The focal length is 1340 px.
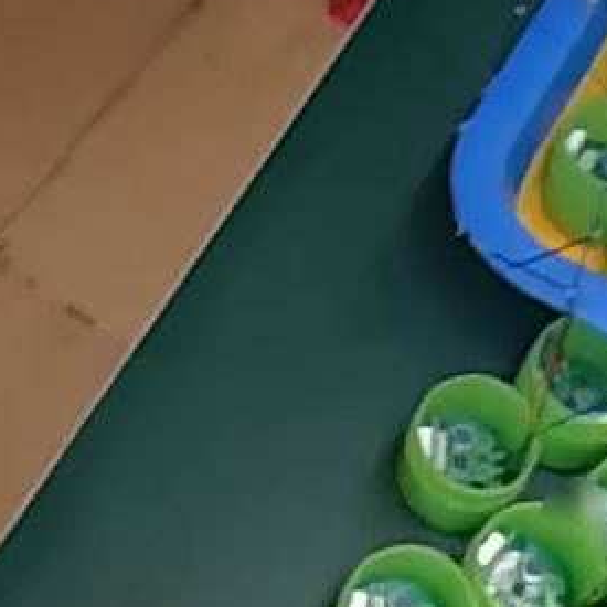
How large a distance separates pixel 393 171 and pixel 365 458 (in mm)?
84

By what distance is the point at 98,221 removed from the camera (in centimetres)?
101.1

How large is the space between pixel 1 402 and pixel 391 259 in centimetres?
70.2

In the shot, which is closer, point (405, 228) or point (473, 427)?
point (473, 427)

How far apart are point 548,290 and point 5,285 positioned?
0.723 m

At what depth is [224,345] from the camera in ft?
1.146

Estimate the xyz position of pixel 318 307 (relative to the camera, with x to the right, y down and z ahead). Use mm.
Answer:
(4, 1, 354)

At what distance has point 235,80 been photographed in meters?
1.034

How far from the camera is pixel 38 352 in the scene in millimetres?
1006

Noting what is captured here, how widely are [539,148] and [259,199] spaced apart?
0.252 feet

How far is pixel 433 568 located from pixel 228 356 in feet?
0.264

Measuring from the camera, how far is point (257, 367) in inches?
13.70

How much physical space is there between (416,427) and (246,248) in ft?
0.239

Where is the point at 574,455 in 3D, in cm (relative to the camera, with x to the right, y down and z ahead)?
(6.5, 3.6, 32.6)

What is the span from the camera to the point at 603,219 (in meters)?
0.347

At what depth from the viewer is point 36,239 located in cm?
100.3

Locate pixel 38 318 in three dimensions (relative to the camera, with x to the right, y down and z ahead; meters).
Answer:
(-0.198, 0.011, 1.006)

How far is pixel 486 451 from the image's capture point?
332mm

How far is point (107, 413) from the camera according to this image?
13.21 inches
